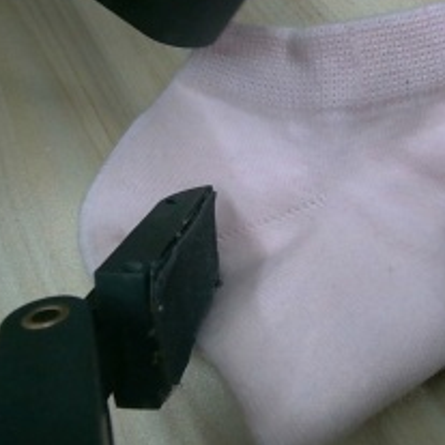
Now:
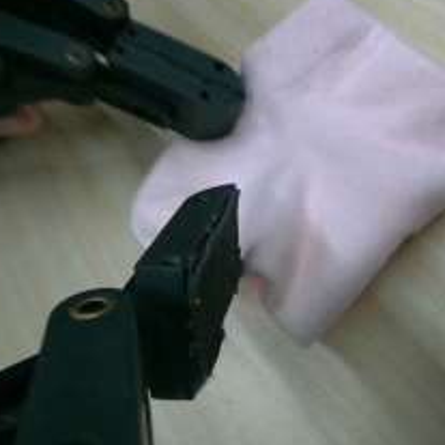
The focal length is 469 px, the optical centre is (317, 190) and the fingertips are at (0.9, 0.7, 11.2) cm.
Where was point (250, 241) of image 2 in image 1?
[276, 315]
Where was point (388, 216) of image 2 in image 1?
out of view
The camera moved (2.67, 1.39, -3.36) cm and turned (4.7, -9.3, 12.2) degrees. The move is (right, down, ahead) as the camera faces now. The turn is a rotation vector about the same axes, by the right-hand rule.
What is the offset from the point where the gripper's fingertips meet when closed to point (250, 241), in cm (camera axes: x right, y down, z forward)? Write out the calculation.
Match in image 1: (276, 315)
Lens distortion: small
Corrected for the turn = (276, 315) rotated by (-4.7, 9.3, -12.2) degrees = (384, 355)
Shift in x = 384 - 250 = 134 px
Pixels from centre = 384 - 317 = 67 px
Depth = (focal length * move right - pixels from centre * move ahead) / shift = (469 * 2.67 - 67 * (-3.36)) / 134 = (1252.23 - (-225.12)) / 134 = 1477.35 / 134 = 11.0 cm
Right of the camera = (x - centre x) * depth / focal length = (250 - 317) * 11.0 / 469 = -1.6 cm
Down from the camera = (y - centre y) * depth / focal length = (241 - 190) * 11.0 / 469 = 1.2 cm
Offset = (right, down, depth) - fingertips = (-1.6, 1.2, 11.0) - (0.9, 0.7, 11.2) = (-2.5, 0.5, -0.2) cm
Would the fingertips close on that exact spot? maybe
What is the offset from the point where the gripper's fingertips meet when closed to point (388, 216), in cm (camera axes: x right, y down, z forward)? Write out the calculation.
Match in image 1: out of view, so can't triangulate
Estimated depth ~ 10.9 cm
Right of the camera = (x - centre x) * depth / focal length = (388 - 317) * 10.9 / 469 = 1.7 cm
Down from the camera = (y - centre y) * depth / focal length = (216 - 190) * 10.9 / 469 = 0.6 cm
Offset = (right, down, depth) - fingertips = (1.7, 0.6, 10.9) - (0.9, 0.7, 11.2) = (0.8, -0.1, -0.3) cm
Would the fingertips close on that exact spot? yes
